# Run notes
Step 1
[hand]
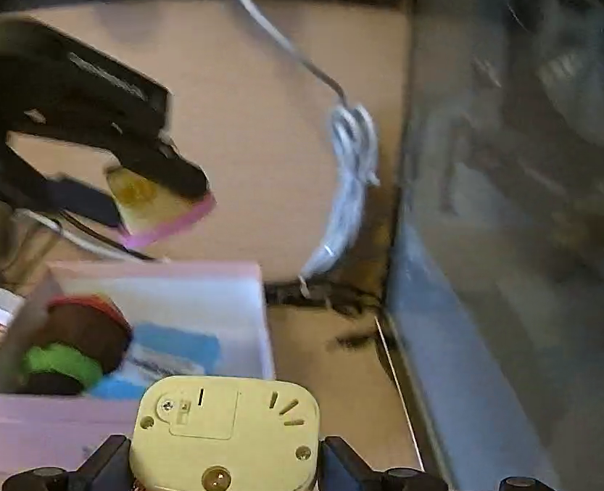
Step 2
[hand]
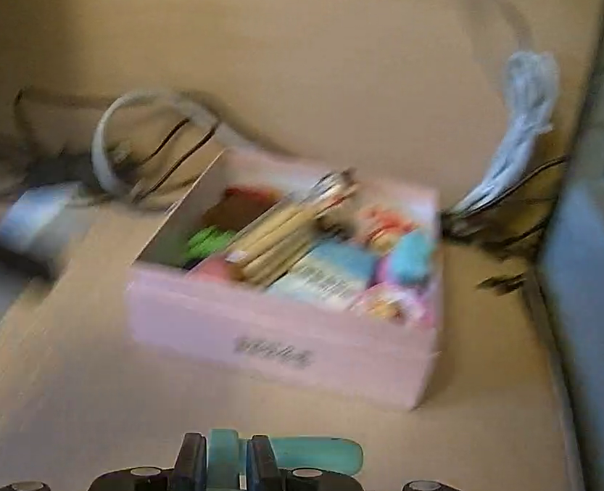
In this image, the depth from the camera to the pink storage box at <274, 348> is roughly three hundred thirty-three millimetres.
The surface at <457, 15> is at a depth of four hundred thirty-three millimetres.
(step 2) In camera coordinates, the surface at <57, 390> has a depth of three hundred eleven millimetres.
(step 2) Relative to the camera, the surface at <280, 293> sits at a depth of three hundred sixty millimetres.
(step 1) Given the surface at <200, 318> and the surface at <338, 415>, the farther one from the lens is the surface at <200, 318>.
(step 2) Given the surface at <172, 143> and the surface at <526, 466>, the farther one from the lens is the surface at <172, 143>.
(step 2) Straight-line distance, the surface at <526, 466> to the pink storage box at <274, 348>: one hundred seventy-seven millimetres.
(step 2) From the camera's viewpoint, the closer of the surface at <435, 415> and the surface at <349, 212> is the surface at <435, 415>.
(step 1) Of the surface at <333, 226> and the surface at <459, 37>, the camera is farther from the surface at <333, 226>.
